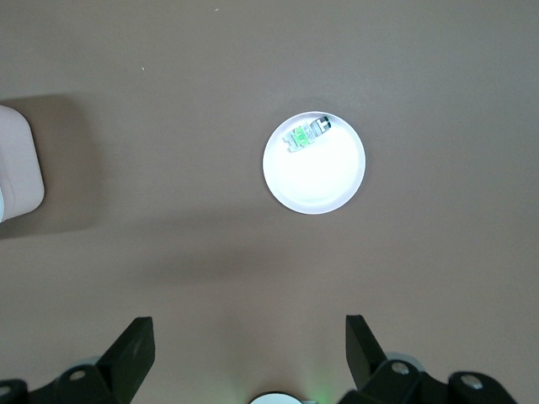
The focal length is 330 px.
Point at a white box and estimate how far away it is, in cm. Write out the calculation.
Location: (21, 181)
Edge pixels: (22, 116), (22, 214)
Apparent size = 214 - 116 = 98 px
True size ≈ 17.6 cm
Distance from the camera = focal length · true size / apparent size = 330 · 17.6 / 98 = 59.3 cm
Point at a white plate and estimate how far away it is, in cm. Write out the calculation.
Location: (313, 180)
Edge pixels: (263, 162), (365, 162)
Apparent size = 365 - 263 = 102 px
True size ≈ 18.5 cm
Distance from the camera = focal length · true size / apparent size = 330 · 18.5 / 102 = 59.9 cm
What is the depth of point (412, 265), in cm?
63.2
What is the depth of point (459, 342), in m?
0.656
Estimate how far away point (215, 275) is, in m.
0.644
